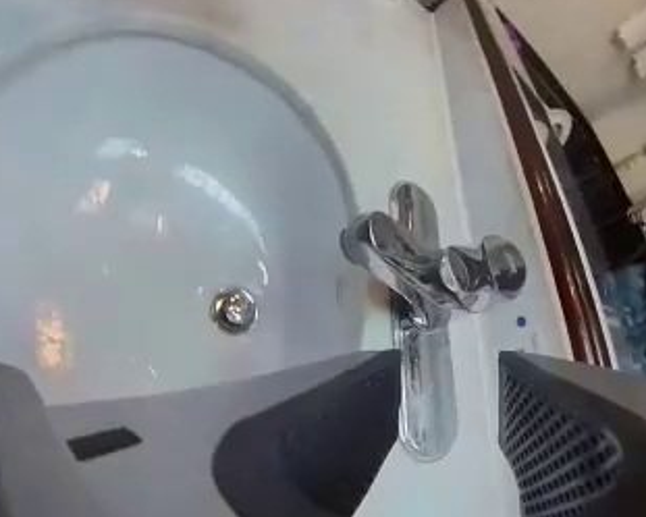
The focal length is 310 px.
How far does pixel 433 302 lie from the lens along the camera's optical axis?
0.744 feet

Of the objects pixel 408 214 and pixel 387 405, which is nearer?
pixel 387 405

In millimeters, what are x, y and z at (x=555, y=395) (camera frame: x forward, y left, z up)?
(67, -58, -41)

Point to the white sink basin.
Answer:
(100, 175)

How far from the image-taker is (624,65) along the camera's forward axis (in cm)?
81.2

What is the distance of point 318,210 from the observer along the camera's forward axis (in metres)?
0.288

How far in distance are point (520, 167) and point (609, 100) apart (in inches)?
63.08

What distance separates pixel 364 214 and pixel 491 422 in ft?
0.831

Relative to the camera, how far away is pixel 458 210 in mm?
369

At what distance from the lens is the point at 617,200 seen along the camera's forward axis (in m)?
1.076

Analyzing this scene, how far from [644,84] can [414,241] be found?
6.057 feet

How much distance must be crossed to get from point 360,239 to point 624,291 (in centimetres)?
85.5

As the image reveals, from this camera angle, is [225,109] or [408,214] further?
[408,214]

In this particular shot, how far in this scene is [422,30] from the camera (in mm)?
545

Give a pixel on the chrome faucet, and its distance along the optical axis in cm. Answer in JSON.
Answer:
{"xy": [420, 266], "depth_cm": 20.2}

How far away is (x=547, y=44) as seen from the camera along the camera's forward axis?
92.0 centimetres

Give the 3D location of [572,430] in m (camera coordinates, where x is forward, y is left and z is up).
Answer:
(0.059, -0.057, -0.048)

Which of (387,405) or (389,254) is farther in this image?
(389,254)

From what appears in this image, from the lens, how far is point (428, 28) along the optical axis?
57.6 cm
